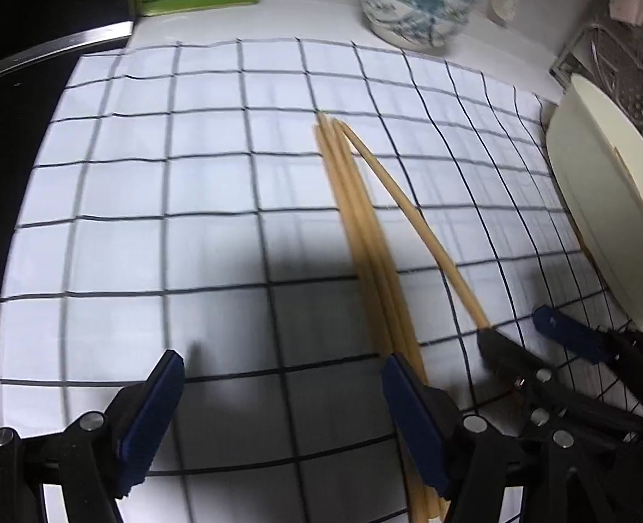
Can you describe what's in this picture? Two dark robot grippers with blue pads reach over a white surface with a dark grid pattern, where one gripper is at a group of wooden chopsticks, with a pale bowl at the right.
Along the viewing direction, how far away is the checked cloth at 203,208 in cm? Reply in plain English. Somewhere near 15.8 centimeters.
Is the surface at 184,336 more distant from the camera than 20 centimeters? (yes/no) no
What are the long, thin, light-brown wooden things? They are wooden chopsticks.
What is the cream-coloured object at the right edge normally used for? It is a bowl or basin, normally used for holding things such as food or water.
